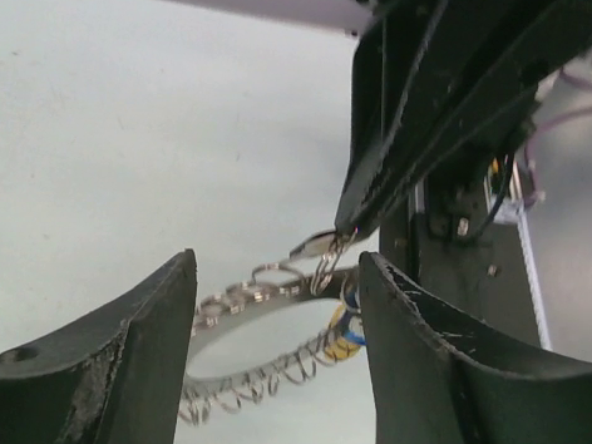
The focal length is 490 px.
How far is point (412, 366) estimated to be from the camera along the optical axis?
0.09m

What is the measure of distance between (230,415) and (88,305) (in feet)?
0.52

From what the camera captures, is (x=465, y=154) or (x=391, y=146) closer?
(x=391, y=146)

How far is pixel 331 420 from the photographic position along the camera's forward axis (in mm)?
410

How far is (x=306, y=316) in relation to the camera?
1.503 ft

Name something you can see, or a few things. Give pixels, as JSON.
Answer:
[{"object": "keyring", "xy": [241, 305]}]

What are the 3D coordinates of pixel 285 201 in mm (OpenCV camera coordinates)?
(-12, -23, 528)

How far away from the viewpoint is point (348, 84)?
653mm

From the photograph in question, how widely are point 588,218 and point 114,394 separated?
0.62m

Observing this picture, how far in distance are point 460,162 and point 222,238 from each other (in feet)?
0.89

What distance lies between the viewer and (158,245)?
0.47 metres

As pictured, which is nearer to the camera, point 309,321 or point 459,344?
point 459,344

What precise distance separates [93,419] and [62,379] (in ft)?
0.04

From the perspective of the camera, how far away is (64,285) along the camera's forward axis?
1.427ft

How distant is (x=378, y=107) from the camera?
186mm

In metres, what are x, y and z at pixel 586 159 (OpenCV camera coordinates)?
(0.375, -0.081, 0.637)

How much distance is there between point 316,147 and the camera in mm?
579

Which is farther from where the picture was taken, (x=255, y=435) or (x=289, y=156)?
(x=289, y=156)
